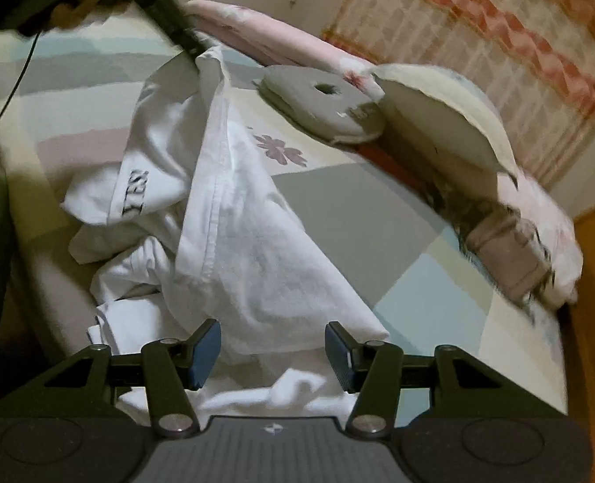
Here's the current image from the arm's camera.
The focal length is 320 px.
Depth estimate for the spot at (270, 33), please. Give it in centimeters. Just the number. 101.9
Depth estimate for the spot at (399, 241), please. Give it in centimeters. Just the number. 53.9
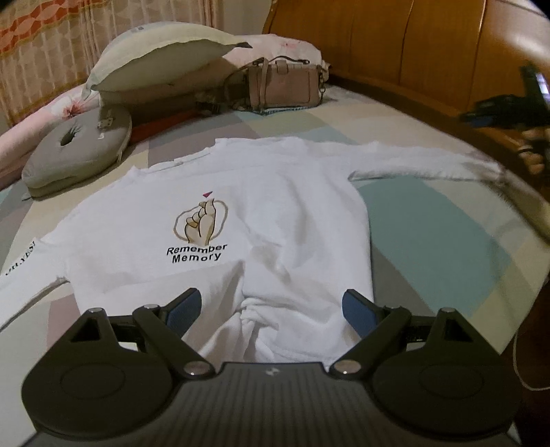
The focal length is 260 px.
Depth estimate for the spot at (205, 285), please. Give it in centimeters. Just the number. 18.8
Depth estimate for the spot at (457, 149), please. Give it in centimeters. Just the number. 47.9
